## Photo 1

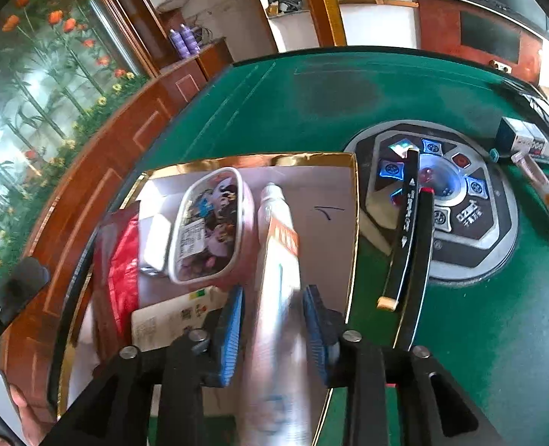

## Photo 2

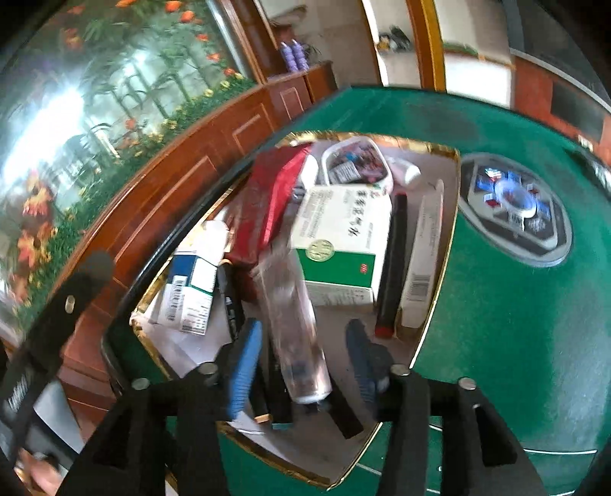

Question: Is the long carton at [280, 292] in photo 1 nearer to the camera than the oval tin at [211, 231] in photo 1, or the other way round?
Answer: the long carton

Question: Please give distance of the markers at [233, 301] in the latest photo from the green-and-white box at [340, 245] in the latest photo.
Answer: 9.6 cm

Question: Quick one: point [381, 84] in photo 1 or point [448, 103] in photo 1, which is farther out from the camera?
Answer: point [381, 84] in photo 1

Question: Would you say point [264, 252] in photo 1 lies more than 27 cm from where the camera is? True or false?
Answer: false

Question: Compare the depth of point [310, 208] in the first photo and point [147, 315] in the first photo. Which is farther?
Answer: point [310, 208] in the first photo

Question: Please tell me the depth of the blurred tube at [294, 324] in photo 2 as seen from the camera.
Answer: 12.8 cm

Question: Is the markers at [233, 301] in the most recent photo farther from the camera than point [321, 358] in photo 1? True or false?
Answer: true

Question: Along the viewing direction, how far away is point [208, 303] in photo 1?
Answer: 12.2 cm

